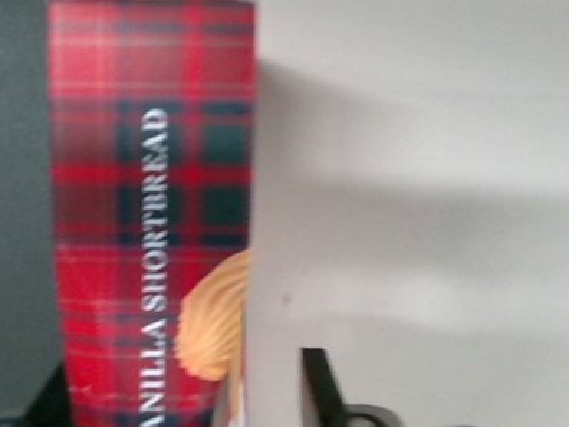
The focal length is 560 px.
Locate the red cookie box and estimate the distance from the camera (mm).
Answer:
[151, 225], 106 mm

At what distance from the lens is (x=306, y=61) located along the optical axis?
21.0 cm

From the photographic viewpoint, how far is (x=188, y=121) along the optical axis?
103 mm

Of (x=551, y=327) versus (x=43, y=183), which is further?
(x=551, y=327)

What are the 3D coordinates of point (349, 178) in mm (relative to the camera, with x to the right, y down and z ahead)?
(25, -14, 219)

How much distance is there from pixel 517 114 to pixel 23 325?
21.1cm

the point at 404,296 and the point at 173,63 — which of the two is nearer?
the point at 173,63

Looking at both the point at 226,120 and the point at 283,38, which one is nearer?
the point at 226,120

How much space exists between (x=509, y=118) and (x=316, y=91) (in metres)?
0.076

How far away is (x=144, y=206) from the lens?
0.345 feet

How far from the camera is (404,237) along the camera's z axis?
0.226 metres

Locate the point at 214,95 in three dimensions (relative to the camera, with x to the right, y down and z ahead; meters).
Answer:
(-0.013, -0.022, 0.103)

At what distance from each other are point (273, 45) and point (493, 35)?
8.4 cm

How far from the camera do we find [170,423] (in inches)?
4.48

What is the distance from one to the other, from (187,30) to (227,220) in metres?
0.037

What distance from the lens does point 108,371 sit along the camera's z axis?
0.361 ft

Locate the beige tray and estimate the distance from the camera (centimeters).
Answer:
(459, 197), 22.6 centimeters

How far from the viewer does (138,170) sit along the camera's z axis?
0.104 metres

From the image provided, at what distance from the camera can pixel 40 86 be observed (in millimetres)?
201
